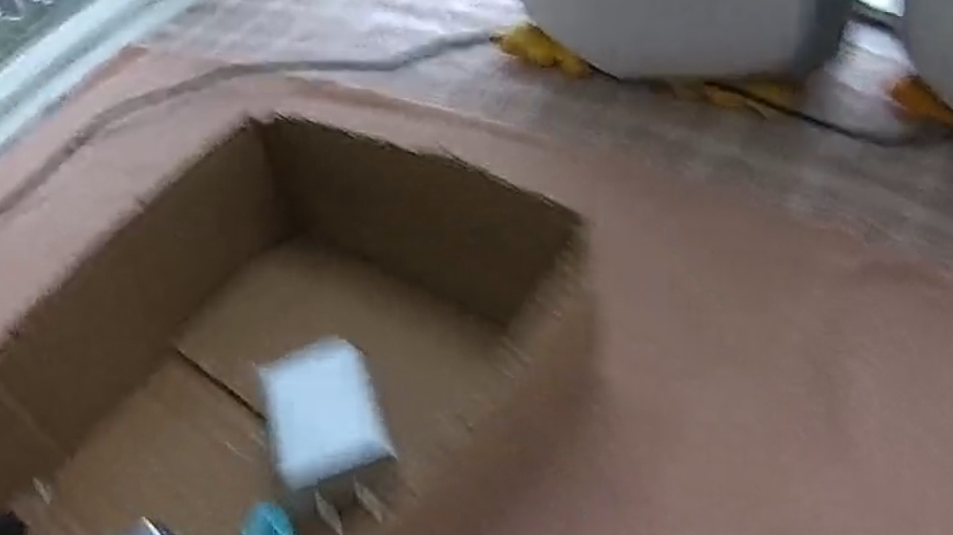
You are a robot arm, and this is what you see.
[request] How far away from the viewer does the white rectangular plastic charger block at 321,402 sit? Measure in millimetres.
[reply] The white rectangular plastic charger block at 321,402 sits about 263 mm away.
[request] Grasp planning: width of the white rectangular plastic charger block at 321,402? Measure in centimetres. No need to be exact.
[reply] My estimate is 4 cm.
